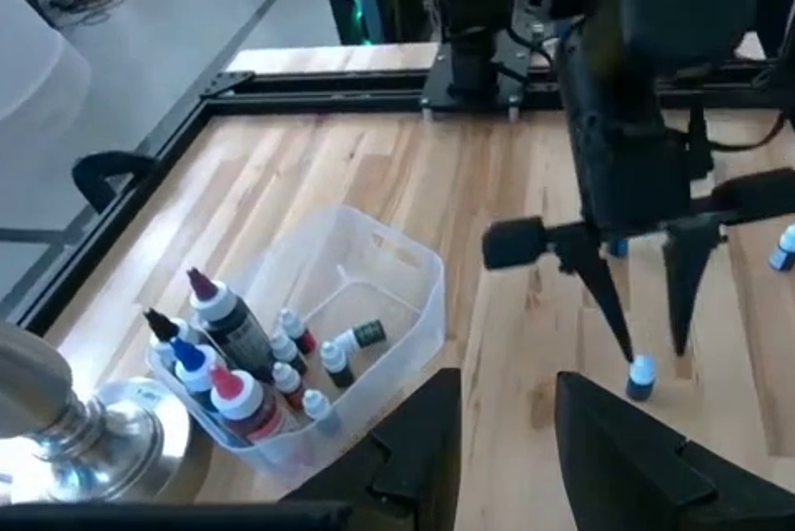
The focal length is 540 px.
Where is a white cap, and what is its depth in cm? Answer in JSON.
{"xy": [315, 400], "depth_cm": 38.6}
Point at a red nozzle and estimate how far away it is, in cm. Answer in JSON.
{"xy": [203, 285], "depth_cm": 37.3}
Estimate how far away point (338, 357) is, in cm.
42.6
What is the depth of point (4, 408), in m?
0.299
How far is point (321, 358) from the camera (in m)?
0.429
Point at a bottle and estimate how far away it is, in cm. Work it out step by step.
Location: (233, 327)
Endpoints: (212, 337), (250, 312)
Size in the image = sqrt((250 - 212)^2 + (337 - 312)^2) = 45 px
Physical size: about 3.1 cm
Distance = focal length * physical size / size in the image = 540 * 3.1 / 45 = 37.2 cm
